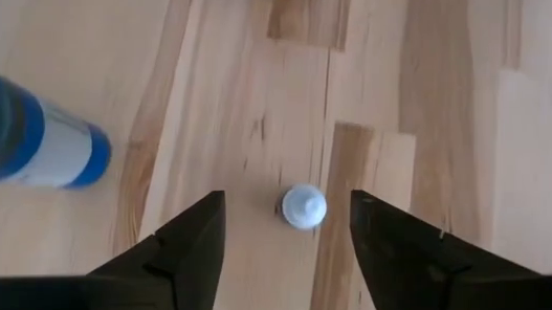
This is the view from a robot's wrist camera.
Query: Give the fingertip-relative position of the tiny white-capped bottle at (305,207), gripper frame.
Result: Your fingertips get to the tiny white-capped bottle at (305,207) if you move the hand 7 millimeters right, 13 millimeters down and 19 millimeters forward.
Query: Work out how far the blue bottle at (13,139) is from the camera's viewpoint.
Result: The distance between the lens and the blue bottle at (13,139) is 100 millimeters.
Query: can u tell if the blue bottle at (13,139) is left or right of gripper
Result: From the hand's current position, the blue bottle at (13,139) is to the left.
Query: Say whether I should move up or down, in my camera's view, to point at the blue bottle at (13,139).
Result: For the jaws to point directly at the blue bottle at (13,139), the camera frame direction is up.
